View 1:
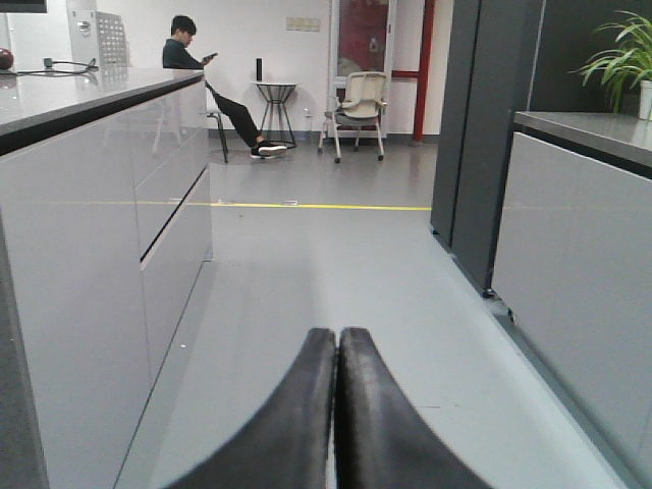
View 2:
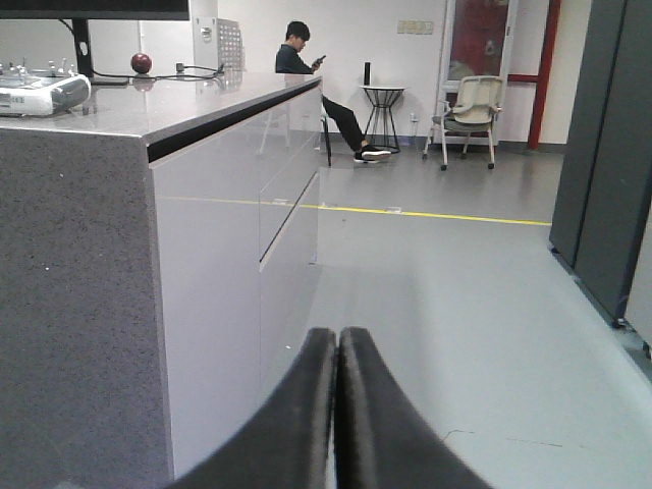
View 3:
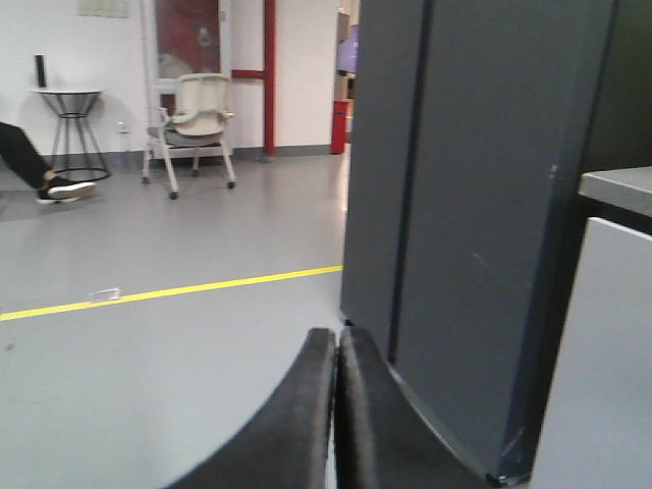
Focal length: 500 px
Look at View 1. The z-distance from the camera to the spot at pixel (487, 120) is 7.4 feet.
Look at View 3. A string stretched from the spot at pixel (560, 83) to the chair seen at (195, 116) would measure 9.9 feet.
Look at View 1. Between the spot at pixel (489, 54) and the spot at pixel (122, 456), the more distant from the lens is the spot at pixel (489, 54).
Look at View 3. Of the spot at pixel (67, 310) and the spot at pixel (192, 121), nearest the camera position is the spot at pixel (67, 310).
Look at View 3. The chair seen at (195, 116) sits 11.9 feet from the camera.
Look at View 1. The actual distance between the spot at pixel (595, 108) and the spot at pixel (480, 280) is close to 2.8 feet.
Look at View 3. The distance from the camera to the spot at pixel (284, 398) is 0.3 feet.
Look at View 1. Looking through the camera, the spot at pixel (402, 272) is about 8.3 feet away.
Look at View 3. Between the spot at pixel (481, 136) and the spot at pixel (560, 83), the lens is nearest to the spot at pixel (560, 83).
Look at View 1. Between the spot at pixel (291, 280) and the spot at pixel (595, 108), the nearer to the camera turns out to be the spot at pixel (595, 108).
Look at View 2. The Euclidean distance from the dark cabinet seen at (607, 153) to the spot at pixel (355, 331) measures 8.4 feet.
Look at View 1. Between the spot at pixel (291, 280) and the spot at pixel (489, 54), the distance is 4.4 feet.
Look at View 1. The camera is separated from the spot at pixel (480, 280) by 7.6 feet.
